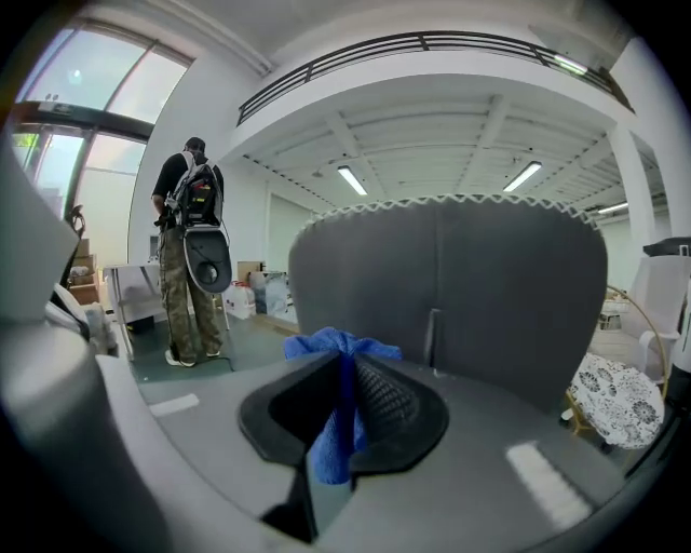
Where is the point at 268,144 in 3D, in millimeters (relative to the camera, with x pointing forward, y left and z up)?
(2040, 1254, 2065)

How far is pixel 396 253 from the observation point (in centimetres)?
12.1

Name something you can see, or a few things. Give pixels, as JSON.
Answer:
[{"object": "cloth", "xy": [332, 432]}]

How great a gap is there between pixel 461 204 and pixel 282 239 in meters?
4.03

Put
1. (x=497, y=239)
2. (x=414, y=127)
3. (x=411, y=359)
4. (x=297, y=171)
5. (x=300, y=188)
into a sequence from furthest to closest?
(x=300, y=188), (x=297, y=171), (x=414, y=127), (x=411, y=359), (x=497, y=239)

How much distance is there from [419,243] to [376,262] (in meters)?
0.04

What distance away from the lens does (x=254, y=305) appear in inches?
100.49

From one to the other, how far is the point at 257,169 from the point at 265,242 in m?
1.48

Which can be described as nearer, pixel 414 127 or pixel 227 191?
pixel 414 127

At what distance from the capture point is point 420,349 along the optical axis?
12.7 centimetres

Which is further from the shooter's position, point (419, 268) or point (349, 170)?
point (349, 170)

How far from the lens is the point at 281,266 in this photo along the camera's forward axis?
374.6 centimetres

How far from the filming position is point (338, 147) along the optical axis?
223.9 centimetres

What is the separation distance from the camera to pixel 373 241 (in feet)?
0.41

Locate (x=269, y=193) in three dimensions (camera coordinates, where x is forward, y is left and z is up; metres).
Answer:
(3.049, 1.640, 1.694)

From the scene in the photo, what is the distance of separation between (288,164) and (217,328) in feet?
9.91

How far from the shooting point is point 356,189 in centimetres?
317.1

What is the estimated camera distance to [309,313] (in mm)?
177
